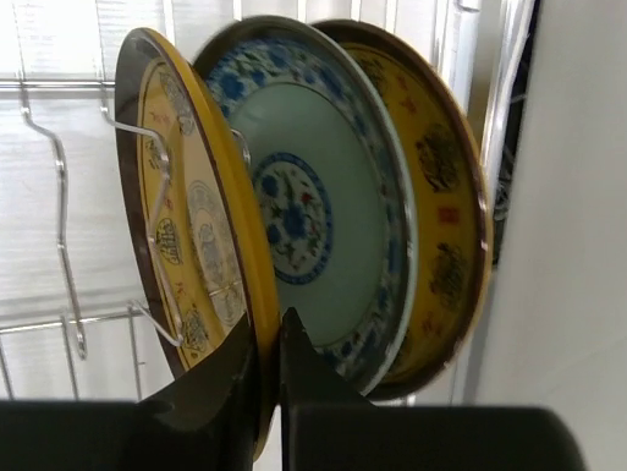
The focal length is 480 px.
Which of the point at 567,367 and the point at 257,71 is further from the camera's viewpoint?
the point at 567,367

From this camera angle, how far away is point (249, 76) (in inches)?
7.38

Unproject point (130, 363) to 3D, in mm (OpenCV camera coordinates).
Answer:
(-106, 74, 269)

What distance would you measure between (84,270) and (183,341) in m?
0.076

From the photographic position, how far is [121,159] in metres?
0.218

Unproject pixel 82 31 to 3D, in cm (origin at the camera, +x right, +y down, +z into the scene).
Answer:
(-10.4, -9.2, 21.5)

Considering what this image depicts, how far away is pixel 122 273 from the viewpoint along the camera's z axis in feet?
0.829

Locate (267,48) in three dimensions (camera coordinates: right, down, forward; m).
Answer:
(-0.017, -0.066, 0.171)

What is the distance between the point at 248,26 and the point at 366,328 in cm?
11.3

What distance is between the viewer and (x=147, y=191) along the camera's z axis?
219mm

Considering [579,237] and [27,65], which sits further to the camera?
[579,237]

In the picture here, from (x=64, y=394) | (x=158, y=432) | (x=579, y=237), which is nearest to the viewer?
(x=158, y=432)

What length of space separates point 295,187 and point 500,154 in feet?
0.793

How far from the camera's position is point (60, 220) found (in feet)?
0.769

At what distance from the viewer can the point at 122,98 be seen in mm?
195

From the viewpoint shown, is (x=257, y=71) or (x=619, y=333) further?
(x=619, y=333)

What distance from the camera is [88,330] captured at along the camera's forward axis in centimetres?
25.5

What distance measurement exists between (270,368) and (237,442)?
0.100 feet

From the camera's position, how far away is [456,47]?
29.1cm

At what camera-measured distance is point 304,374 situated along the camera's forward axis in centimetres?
9.0

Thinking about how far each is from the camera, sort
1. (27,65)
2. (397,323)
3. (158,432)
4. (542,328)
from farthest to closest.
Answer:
1. (542,328)
2. (27,65)
3. (397,323)
4. (158,432)

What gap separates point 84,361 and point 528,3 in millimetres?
362
